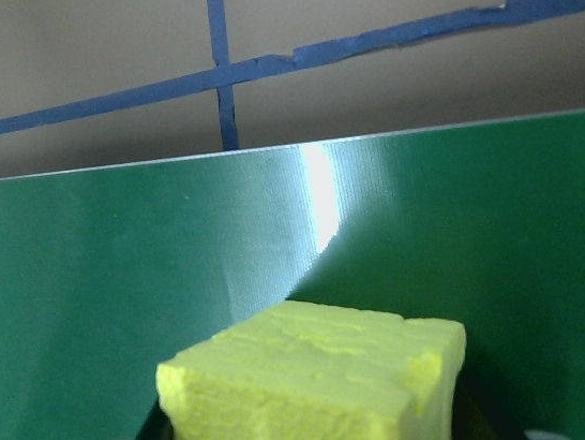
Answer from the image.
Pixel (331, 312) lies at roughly 149 mm from the camera.
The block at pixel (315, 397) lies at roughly 98 mm from the camera.
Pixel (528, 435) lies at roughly 133 mm from the camera.
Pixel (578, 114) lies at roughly 115 mm from the camera.
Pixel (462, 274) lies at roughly 135 mm from the camera.
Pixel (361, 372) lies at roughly 108 mm from the camera.
